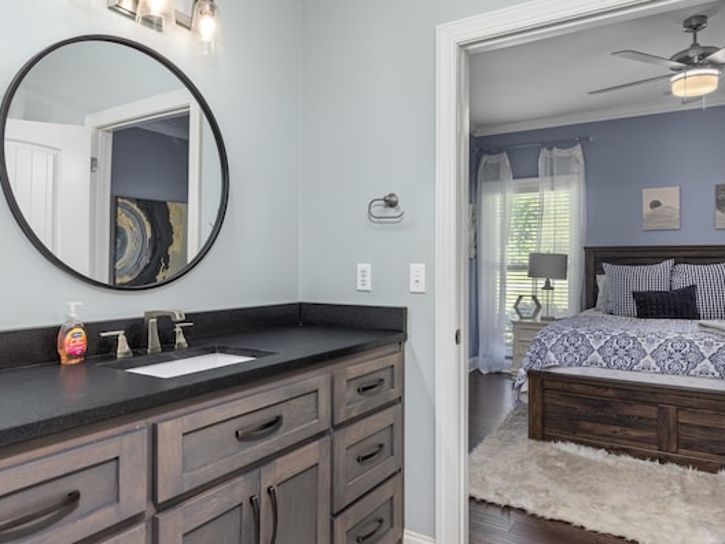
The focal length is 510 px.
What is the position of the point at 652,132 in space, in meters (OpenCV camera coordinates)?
(2.89, -1.39, 5.17)

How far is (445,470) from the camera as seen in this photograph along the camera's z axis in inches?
80.0

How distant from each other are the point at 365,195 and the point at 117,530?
5.19ft

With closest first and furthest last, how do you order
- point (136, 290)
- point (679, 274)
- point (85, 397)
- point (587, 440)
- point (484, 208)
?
point (85, 397) → point (136, 290) → point (587, 440) → point (679, 274) → point (484, 208)

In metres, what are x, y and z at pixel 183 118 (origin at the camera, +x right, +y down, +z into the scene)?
(-0.66, -0.57, 1.88)

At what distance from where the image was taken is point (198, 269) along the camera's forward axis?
1937mm

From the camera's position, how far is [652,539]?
7.69 feet

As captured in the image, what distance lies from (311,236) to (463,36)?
107cm

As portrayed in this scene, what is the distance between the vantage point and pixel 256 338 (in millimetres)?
1911

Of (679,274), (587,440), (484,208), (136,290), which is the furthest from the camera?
(484,208)

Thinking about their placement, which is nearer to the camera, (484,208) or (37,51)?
(37,51)

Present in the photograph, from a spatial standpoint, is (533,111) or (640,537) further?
(533,111)

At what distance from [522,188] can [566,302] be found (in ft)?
4.42

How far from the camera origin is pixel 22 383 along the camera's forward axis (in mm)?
1180

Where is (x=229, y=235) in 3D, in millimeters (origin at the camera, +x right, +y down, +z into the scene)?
(-541, -149, 2079)

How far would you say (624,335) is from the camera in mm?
3465

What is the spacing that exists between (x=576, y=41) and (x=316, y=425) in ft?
11.1

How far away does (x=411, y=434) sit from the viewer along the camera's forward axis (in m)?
2.11

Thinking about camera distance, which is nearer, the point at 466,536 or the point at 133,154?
the point at 133,154

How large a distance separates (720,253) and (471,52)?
4.02 m

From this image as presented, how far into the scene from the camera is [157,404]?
1.08 m

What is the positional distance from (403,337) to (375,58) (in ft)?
3.95

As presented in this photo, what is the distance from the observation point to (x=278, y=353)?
1.56m
